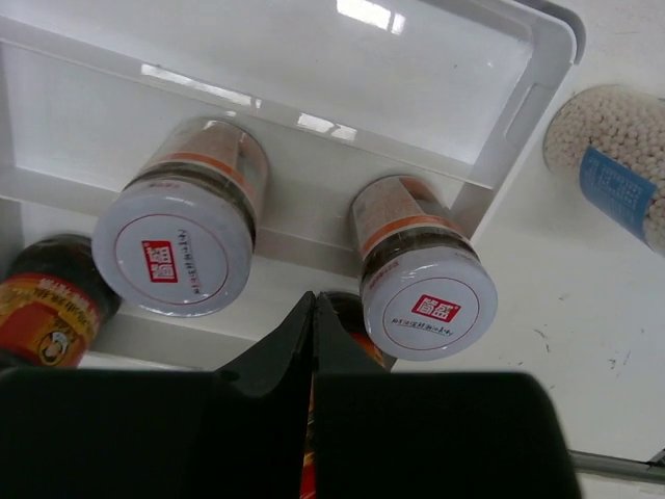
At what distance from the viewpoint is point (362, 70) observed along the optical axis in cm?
21.3

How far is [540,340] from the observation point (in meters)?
0.34

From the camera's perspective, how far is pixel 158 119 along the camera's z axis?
22.3cm

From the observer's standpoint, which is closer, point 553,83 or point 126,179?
point 553,83

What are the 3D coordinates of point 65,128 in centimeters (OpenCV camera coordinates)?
(-14.8, -7.1, 22.3)

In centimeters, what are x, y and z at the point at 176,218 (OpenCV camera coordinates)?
(-5.8, -1.4, 15.1)

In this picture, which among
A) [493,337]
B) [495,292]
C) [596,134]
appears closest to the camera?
[495,292]

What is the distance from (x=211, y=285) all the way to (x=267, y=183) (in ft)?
0.30

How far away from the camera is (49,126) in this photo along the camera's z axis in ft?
0.73

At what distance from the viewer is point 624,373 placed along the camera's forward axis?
14.39 inches

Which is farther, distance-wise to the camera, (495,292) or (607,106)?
(607,106)

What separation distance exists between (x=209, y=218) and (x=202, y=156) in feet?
0.12

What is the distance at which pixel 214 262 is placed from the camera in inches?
6.42

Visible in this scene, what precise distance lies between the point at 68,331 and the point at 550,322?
13.29 inches

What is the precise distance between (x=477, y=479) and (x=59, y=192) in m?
0.28

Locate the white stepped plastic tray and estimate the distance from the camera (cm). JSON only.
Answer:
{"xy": [447, 62], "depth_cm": 21.3}

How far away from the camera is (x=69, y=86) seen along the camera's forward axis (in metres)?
0.21

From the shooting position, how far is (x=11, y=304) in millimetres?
208
